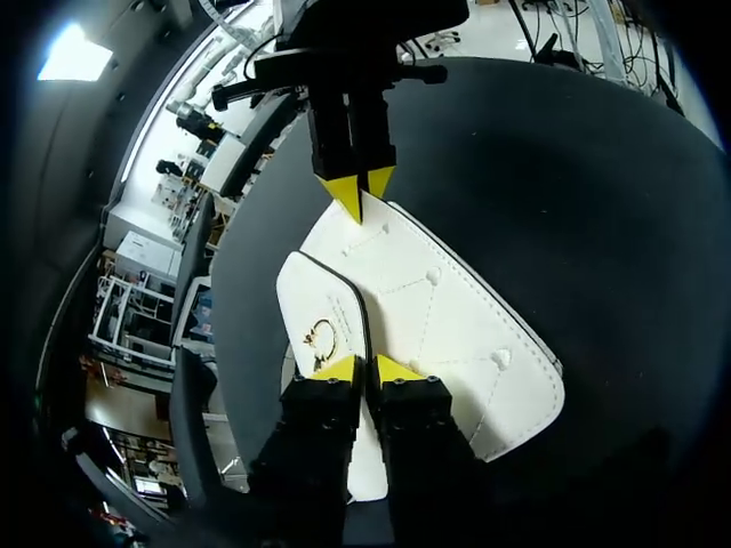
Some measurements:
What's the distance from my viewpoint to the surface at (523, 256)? 0.132 m.
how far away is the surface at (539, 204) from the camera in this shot 0.131 m.
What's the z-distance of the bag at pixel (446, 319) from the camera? 0.101 m.
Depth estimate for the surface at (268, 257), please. 0.369 m.
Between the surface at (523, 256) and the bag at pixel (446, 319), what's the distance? 0.080 m.
